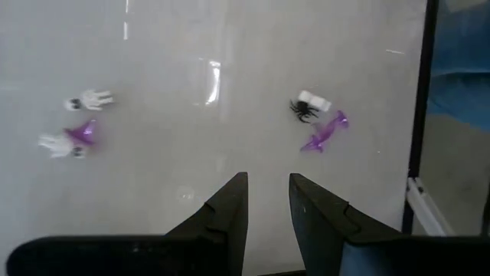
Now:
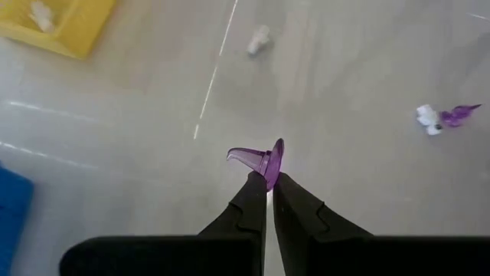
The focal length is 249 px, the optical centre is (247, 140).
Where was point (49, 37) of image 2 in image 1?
out of view
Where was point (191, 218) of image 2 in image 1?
[35, 17]
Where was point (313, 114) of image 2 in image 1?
out of view
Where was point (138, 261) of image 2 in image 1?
on the gripper
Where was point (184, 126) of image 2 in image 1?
out of view
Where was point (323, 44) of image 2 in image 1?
out of view
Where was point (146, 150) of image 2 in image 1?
out of view
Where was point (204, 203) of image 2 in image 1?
[48, 0]
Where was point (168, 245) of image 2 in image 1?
on the gripper
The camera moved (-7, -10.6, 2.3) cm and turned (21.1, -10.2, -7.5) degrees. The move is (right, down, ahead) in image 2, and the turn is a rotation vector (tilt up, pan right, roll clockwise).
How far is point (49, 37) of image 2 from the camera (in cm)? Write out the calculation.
Same point in image 1: out of view, so can't triangulate
Estimated depth: about 19.3 cm
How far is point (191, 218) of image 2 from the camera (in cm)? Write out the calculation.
Same point in image 1: (35, 17)
Lens distortion: small
With the camera's turn undone = (35, 17) rotated by (-21.1, 10.2, 7.5) degrees = (127, 107)
Shift in y = 107 - 218 = -111 px
Pixels from centre = 107 - 140 = -33 px
Depth = (focal length * move down - pixels from centre * move ahead) / shift = (249 * (-10.6) - (-33) * 2.3) / (-111) = (-2639.4 - (-75.9)) / (-111) = -2563.5 / (-111) = 23.1 cm
